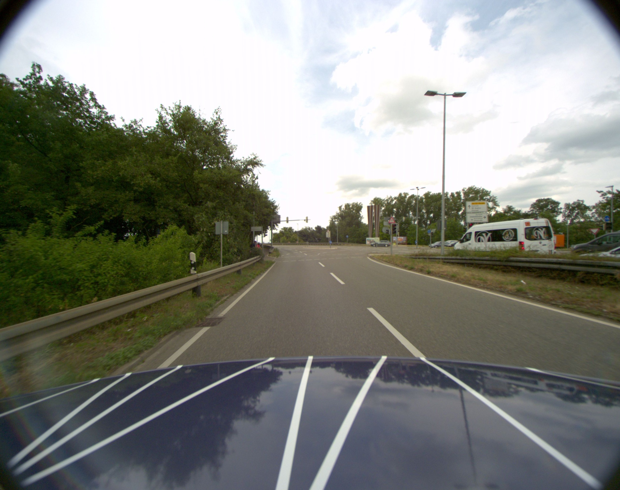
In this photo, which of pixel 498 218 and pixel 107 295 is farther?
pixel 498 218

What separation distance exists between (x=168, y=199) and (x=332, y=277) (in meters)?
9.76

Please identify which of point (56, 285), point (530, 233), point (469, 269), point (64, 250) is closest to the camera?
point (56, 285)

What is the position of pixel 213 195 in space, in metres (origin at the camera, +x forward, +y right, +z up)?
(12.12, -5.42, 2.88)

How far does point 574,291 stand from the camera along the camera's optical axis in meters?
6.07

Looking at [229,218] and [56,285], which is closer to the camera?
[56,285]

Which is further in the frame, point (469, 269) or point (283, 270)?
point (283, 270)

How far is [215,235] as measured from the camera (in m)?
10.1

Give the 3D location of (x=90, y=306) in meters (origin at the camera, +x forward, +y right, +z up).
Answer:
(4.90, -4.97, -1.33)

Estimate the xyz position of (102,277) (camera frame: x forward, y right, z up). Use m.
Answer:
(5.33, -5.10, -0.74)

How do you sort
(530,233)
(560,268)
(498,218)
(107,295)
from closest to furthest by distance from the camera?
(107,295) → (560,268) → (530,233) → (498,218)

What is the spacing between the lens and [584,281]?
5.93m

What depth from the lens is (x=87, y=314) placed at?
497 cm

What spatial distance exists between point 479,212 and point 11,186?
35.5 metres

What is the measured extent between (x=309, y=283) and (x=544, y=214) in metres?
95.8

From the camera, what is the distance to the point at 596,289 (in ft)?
18.7

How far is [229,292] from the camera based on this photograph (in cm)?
726

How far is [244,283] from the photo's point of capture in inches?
347

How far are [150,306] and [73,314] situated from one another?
2.14 m

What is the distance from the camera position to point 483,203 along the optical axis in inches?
980

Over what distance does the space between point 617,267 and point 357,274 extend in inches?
304

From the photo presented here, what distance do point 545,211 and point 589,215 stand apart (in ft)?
75.8

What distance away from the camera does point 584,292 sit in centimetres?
588
